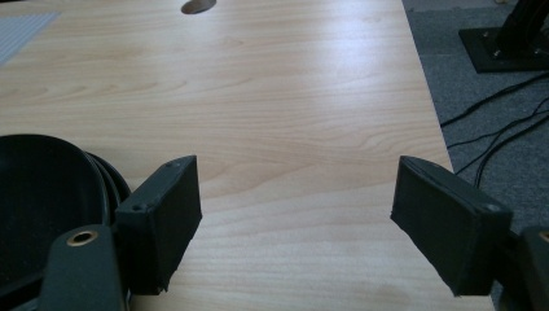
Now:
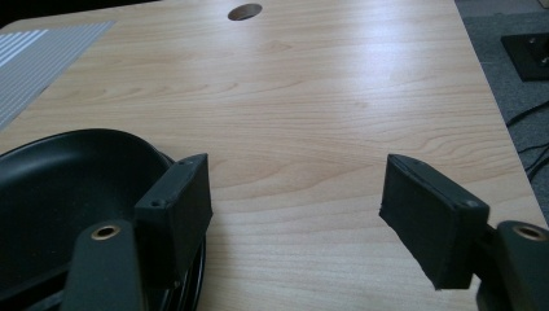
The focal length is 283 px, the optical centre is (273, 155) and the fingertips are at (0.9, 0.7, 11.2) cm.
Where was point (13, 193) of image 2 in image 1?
out of view
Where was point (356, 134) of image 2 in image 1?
[301, 132]
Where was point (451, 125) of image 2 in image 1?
[390, 122]
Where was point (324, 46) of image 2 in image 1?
[275, 42]
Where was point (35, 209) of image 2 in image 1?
out of view
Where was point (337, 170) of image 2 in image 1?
[280, 170]
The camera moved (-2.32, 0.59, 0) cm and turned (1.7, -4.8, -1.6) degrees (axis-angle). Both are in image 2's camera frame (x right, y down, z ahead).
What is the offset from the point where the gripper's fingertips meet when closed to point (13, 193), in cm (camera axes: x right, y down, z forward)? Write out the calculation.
Match in image 1: out of view, so can't triangulate
Estimated depth ≈ 20.4 cm
Right of the camera ≈ -19.0 cm
Down from the camera ≈ 2.8 cm
From the fingertips = (right, down, depth) - fingertips = (-19.0, 2.8, 20.4) - (0.9, 0.7, 11.2) = (-19.9, 2.1, 9.2) cm
Between the fingers? no
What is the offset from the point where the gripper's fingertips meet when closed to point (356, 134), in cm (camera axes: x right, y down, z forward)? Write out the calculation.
Match in image 1: (301, 132)
Lens distortion: small
Corrected for the turn = (301, 132) rotated by (-1.7, 4.8, 1.6) degrees = (326, 141)
Shift in x = 326 - 356 = -30 px
Pixels from centre = 326 - 273 = 53 px
Depth = (focal length × move right - pixels from centre × move ahead) / shift = (283 × (-2.32) - 53 × 0) / (-30) = (-656.56 - 0) / (-30) = -656.56 / (-30) = 21.9 cm
Right of the camera = (x - centre x) × depth / focal length = (356 - 273) × 21.9 / 283 = 6.4 cm
Down from the camera = (y - centre y) × depth / focal length = (134 - 155) × 21.9 / 283 = -1.6 cm
From the fingertips = (right, down, depth) - fingertips = (6.4, -1.6, 21.9) - (0.9, 0.7, 11.2) = (5.5, -2.3, 10.7) cm
Between the fingers? no
